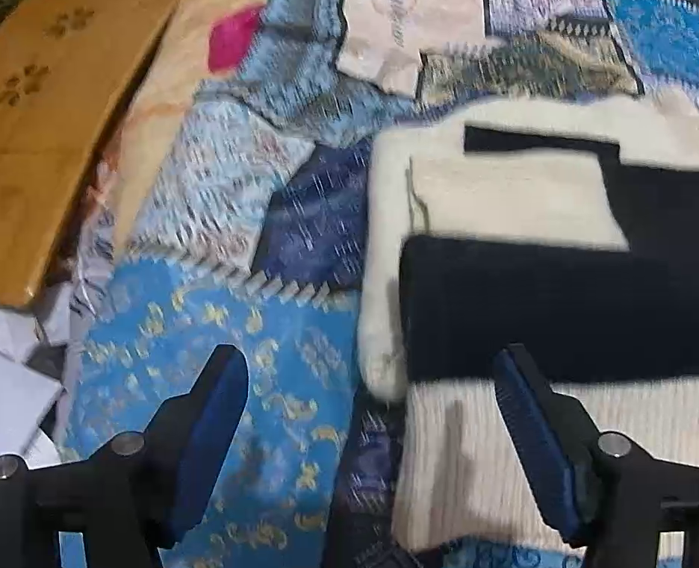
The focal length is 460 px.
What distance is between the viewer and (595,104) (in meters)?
0.288

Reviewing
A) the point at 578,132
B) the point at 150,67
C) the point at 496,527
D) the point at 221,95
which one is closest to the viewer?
the point at 496,527

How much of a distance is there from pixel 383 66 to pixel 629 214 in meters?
0.288

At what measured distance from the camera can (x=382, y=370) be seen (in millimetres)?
190

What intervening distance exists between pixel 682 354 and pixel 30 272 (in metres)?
0.449

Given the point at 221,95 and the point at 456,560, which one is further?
the point at 221,95

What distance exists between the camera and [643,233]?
22.2 centimetres

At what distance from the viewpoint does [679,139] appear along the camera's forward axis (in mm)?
258

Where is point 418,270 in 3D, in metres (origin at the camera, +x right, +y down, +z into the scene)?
(0.025, -0.005, 0.168)

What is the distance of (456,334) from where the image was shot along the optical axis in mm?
160

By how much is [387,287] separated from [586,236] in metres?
0.109

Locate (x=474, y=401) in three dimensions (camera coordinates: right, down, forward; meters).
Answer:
(0.045, 0.044, 0.161)

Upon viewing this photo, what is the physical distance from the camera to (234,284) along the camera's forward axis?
0.867 ft

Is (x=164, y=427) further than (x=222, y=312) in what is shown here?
No

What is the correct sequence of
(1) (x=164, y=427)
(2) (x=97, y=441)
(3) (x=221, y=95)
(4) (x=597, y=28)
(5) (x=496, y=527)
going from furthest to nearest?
(4) (x=597, y=28), (3) (x=221, y=95), (2) (x=97, y=441), (5) (x=496, y=527), (1) (x=164, y=427)

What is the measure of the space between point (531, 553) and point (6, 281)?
42.0 centimetres

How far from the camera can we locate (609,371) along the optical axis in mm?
161

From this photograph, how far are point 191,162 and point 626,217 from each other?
27.5cm

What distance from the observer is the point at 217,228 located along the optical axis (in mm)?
273

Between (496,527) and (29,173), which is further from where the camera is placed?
(29,173)

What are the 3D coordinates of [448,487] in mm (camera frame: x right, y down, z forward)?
(36, 78, 160)

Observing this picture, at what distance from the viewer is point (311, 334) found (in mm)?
258

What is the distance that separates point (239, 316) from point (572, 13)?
1.614 ft
